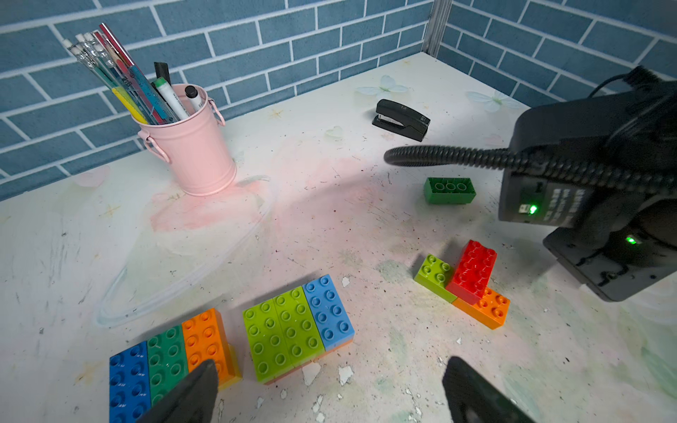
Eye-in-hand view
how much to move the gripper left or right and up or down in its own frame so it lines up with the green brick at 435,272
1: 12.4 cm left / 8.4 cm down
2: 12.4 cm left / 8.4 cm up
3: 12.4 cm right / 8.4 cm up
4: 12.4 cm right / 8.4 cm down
4
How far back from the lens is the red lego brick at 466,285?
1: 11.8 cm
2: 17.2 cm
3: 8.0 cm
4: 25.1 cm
4
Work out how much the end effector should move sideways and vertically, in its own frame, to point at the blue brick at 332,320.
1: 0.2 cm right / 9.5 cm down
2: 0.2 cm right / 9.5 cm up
1
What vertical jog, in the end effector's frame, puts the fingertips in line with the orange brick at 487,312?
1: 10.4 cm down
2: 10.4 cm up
1
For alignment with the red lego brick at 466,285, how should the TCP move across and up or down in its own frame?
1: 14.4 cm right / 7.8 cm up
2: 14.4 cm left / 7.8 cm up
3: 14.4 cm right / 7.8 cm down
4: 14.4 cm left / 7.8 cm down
3
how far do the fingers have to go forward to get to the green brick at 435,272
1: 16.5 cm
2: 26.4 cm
1
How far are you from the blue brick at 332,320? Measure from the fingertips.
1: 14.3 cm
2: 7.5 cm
1
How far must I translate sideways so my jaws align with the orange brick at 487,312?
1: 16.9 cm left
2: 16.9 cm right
2
